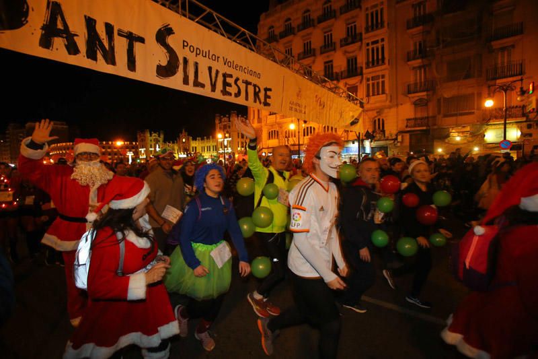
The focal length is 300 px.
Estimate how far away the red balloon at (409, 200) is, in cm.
395.3
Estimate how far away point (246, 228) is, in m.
4.223
